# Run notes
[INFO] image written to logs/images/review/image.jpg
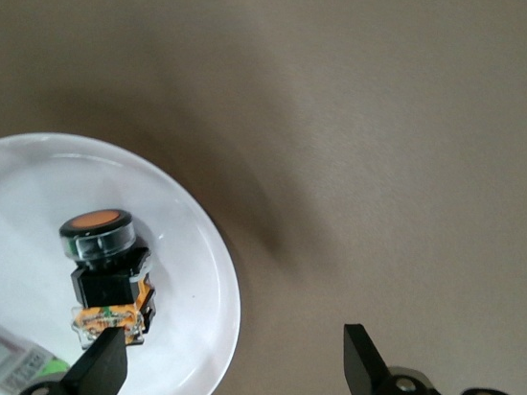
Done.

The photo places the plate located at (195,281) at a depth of 21 centimeters.
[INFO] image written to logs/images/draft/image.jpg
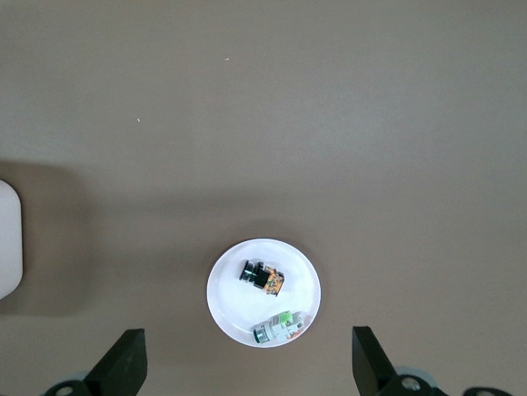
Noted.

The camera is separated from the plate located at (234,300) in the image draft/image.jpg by 58 centimeters.
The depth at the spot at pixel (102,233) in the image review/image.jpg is 18 centimeters.
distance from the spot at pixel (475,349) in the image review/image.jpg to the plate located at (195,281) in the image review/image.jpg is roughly 18 centimeters
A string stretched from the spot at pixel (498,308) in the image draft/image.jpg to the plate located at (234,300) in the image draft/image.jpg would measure 44 centimeters.
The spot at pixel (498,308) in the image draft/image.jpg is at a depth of 57 centimeters.
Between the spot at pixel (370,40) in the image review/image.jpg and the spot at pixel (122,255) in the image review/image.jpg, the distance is 16 centimeters.
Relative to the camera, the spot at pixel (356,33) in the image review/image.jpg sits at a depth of 18 centimeters.
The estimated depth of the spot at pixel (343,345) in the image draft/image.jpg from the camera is 59 centimeters.
